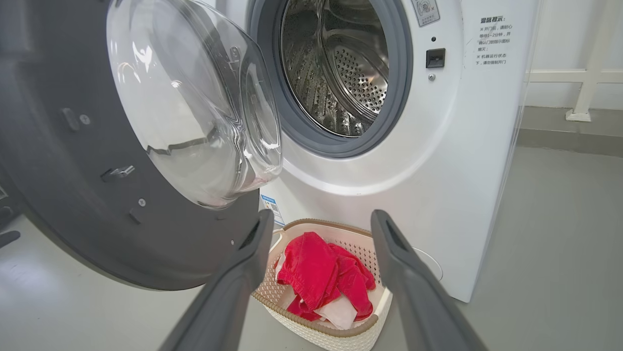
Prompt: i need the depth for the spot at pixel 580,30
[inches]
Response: 28.9 inches

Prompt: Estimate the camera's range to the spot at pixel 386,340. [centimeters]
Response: 45.0 centimeters

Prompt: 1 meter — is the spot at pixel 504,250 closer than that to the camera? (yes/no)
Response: yes

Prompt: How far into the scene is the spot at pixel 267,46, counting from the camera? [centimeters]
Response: 49.3 centimeters

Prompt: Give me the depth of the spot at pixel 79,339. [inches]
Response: 23.1 inches

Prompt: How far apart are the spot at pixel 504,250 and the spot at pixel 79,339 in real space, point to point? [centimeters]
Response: 106.6 centimeters

